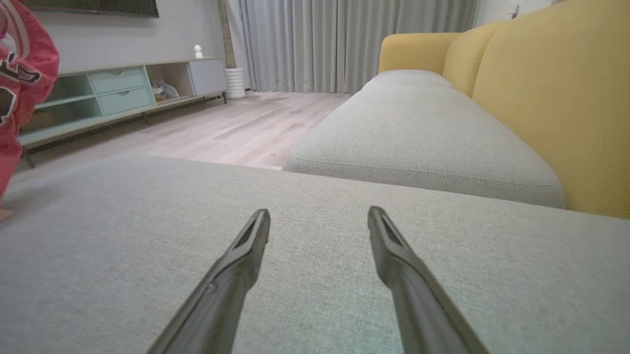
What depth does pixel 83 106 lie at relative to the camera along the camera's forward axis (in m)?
1.728

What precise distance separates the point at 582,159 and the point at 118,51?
2.969 meters

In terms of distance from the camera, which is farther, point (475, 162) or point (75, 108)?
point (75, 108)

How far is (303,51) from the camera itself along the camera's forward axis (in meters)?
3.427

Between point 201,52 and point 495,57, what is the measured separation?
2886 mm

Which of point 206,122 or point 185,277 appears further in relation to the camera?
point 206,122

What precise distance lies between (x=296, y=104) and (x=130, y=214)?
2.780 metres

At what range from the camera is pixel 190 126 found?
2.092 meters

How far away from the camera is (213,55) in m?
3.014

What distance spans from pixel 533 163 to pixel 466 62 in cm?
125.0

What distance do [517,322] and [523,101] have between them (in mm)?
796

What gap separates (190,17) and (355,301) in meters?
3.519

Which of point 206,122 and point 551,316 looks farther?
point 206,122

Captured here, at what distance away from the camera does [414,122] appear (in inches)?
23.38

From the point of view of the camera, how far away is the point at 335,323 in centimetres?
14.6

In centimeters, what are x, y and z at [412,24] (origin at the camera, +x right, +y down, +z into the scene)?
(119.1, -211.8, 291.2)

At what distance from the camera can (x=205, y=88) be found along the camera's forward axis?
8.543ft

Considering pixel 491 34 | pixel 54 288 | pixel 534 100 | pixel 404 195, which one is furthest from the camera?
pixel 491 34

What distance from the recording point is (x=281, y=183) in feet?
1.050

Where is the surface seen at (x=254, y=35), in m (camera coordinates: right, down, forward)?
(-0.898, -2.370, 3.511)

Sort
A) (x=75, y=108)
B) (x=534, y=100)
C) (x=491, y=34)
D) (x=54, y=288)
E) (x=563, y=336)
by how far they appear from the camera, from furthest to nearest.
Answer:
(x=75, y=108), (x=491, y=34), (x=534, y=100), (x=54, y=288), (x=563, y=336)

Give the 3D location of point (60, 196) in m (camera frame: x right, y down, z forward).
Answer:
(-0.334, 0.000, 0.304)

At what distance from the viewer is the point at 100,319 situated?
0.154m
